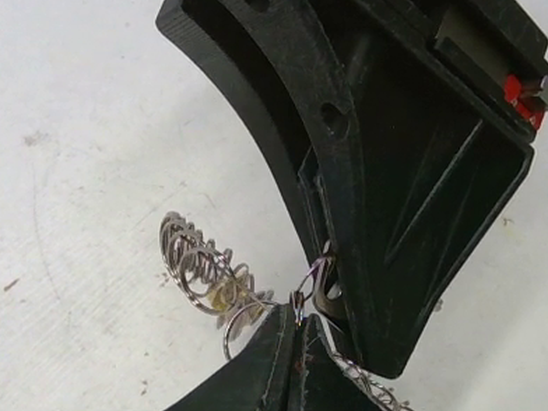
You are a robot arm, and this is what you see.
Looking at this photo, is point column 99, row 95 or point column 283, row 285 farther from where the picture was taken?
point column 99, row 95
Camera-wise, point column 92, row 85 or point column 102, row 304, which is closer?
point column 102, row 304
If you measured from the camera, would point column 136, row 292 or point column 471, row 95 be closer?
point column 471, row 95
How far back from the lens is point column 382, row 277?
15.1 cm
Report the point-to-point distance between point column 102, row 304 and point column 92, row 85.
20.5 cm
